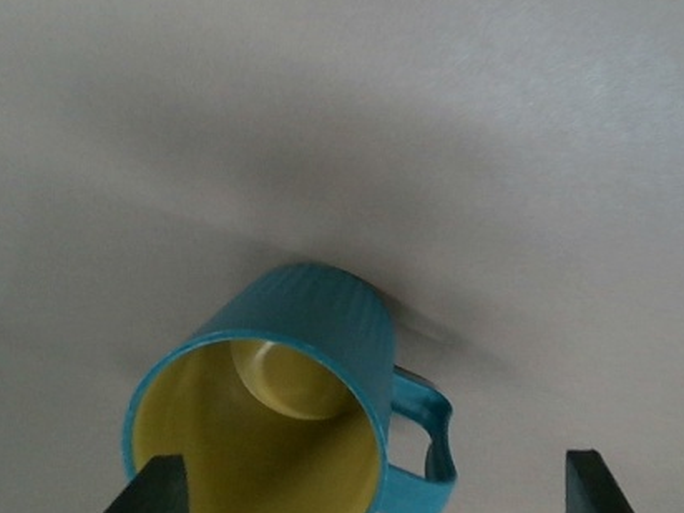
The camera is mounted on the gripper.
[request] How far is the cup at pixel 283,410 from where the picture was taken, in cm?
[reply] 29.4
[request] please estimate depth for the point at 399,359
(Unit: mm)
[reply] 283
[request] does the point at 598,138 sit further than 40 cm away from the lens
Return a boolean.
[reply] False
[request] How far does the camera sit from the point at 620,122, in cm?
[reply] 24.4
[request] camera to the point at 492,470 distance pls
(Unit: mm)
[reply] 288
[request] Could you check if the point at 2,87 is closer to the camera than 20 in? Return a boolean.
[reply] True
